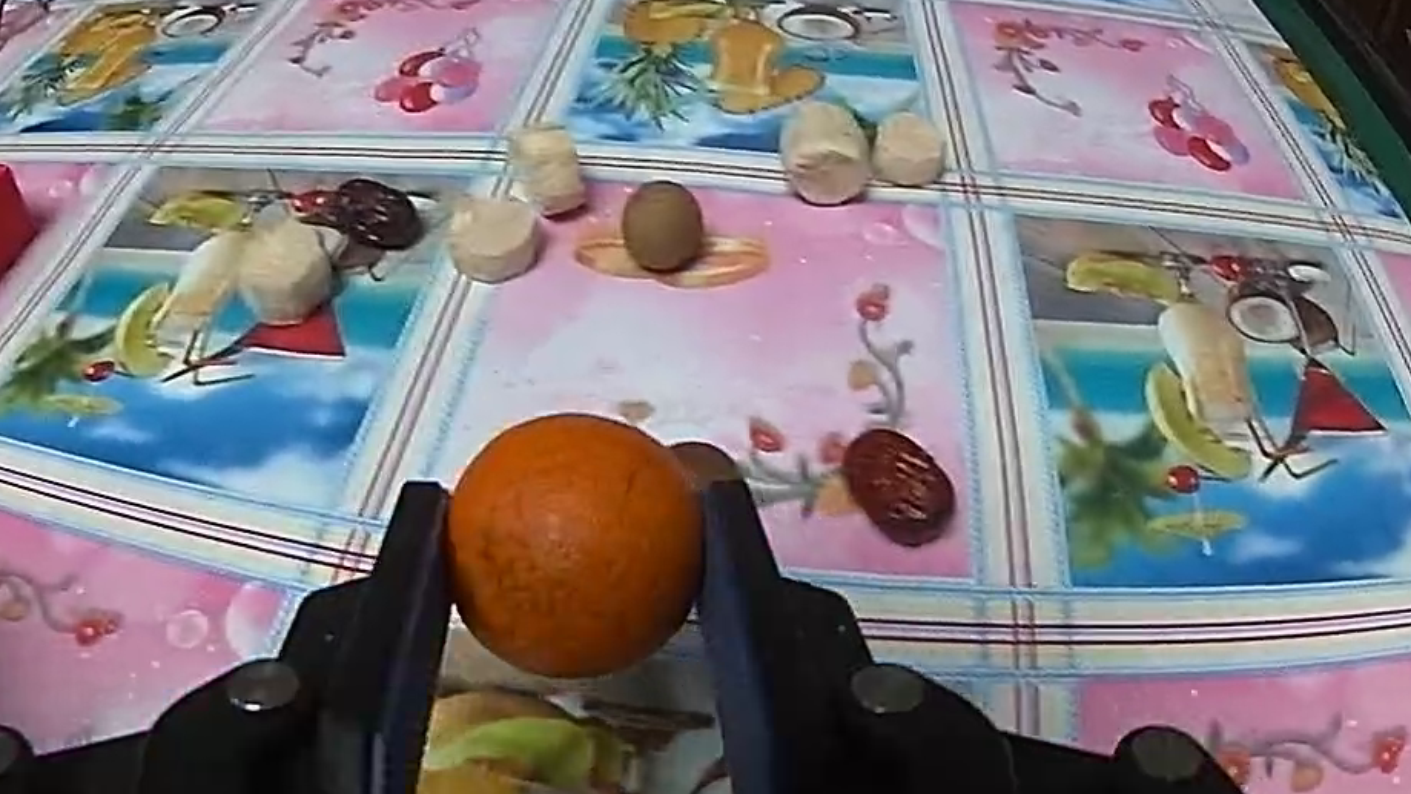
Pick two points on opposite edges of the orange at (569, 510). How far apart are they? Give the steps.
True span ≈ 3.1 cm
Edge pixels: (558, 415), (590, 676)
Span in pixels = √((590 − 558)² + (676 − 415)²) = 263 px
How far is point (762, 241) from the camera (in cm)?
26.4
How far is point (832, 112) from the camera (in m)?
0.27
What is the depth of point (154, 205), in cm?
30.7
